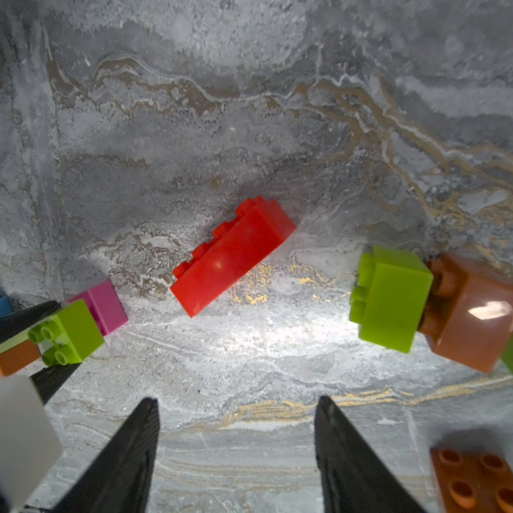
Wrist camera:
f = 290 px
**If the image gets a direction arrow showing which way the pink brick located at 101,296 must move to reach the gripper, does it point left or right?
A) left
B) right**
B) right

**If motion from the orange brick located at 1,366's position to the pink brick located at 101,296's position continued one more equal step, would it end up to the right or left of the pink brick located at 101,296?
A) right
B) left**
A) right

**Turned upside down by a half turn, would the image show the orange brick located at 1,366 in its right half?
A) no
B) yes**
B) yes

